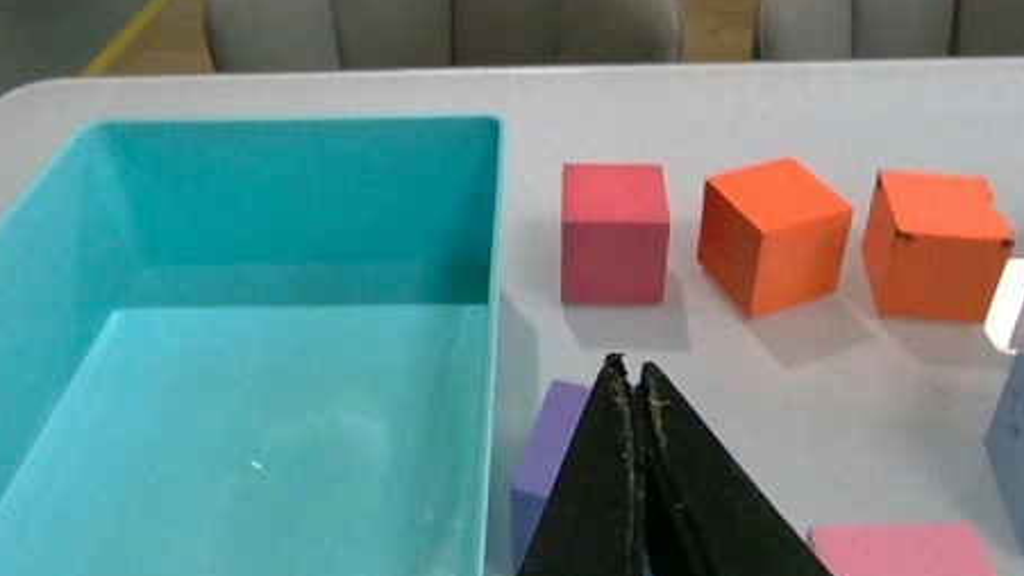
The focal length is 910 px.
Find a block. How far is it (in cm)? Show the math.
Pixel: (775, 223)
Opposite edges: (697, 255), (851, 217)
Span in pixels = √((851 - 697)² + (255 - 217)²) = 159 px
Actual span ≈ 9.1 cm
Distance from the camera = focal length × actual span / span in pixels = 910 × 9.1 / 159 = 52.1 cm
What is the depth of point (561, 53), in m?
0.95
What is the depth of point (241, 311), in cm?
51.7
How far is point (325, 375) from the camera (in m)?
0.48
